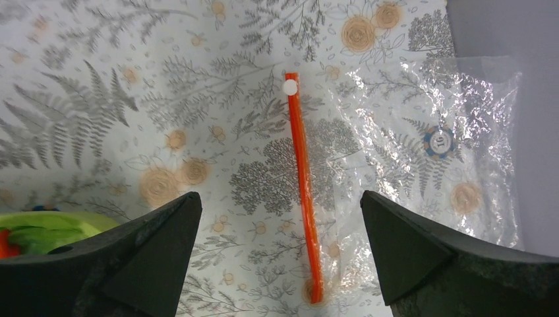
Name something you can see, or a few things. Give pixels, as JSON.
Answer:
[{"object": "clear zip-top bag", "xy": [428, 165]}]

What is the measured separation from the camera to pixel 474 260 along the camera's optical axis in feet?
0.204

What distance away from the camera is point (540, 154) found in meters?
0.310

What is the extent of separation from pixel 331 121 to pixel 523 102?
0.213 metres

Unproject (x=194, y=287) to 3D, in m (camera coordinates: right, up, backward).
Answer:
(-0.101, -0.143, -0.324)

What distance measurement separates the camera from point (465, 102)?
34.1 centimetres

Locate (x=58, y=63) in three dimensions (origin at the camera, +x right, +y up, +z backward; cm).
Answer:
(-22.9, 10.0, -28.8)

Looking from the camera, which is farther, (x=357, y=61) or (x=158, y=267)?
(x=357, y=61)

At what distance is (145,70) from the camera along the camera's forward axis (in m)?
0.299

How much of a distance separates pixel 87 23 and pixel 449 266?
366 mm

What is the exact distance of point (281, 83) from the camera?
0.317 metres

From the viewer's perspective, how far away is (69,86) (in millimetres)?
291

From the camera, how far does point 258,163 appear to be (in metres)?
0.321

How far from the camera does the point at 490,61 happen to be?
334 millimetres

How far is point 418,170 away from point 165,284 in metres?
0.318

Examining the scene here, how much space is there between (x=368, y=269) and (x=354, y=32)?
27.8cm

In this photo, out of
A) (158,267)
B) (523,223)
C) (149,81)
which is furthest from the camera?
(523,223)

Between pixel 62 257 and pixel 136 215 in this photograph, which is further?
pixel 136 215
